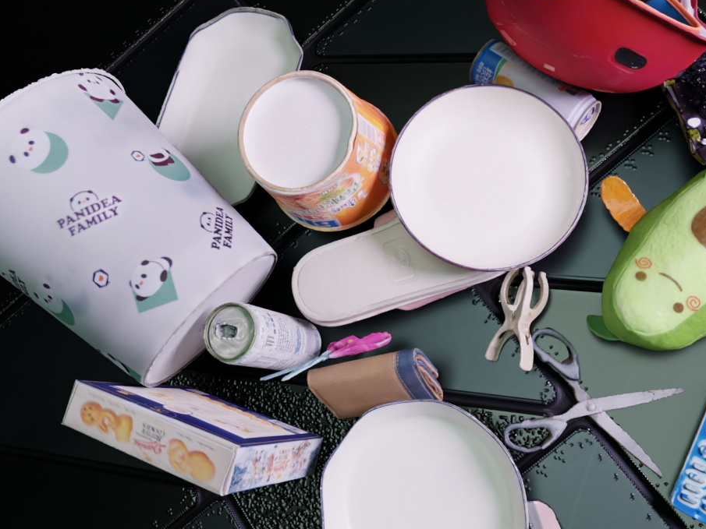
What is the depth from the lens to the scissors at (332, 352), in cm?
71.5
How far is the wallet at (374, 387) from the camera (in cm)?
71.1
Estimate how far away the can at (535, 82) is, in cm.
74.7
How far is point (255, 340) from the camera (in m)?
0.688
